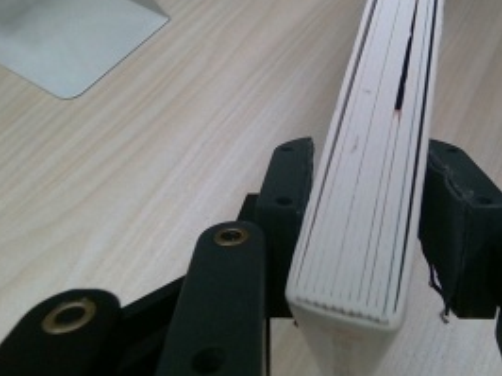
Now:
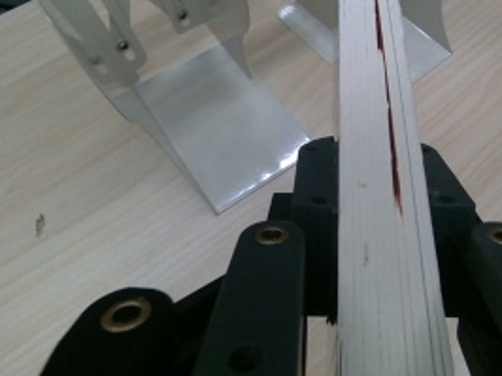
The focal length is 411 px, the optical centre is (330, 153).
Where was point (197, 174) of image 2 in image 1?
out of view
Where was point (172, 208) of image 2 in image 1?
out of view
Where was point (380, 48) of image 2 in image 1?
moved
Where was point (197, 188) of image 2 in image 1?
out of view
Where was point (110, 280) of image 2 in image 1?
out of view
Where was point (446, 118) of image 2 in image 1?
[164, 92]
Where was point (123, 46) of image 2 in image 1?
out of view
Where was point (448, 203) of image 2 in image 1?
on the gripper
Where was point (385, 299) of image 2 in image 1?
moved
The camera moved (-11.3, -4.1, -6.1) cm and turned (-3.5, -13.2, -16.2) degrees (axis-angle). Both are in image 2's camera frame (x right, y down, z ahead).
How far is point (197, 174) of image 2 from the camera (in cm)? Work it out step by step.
In image 1: out of view, so can't triangulate
Depth by eye ≈ 29.1 cm
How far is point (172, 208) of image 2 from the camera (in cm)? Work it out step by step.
In image 1: out of view, so can't triangulate
Depth by eye ≈ 28.0 cm
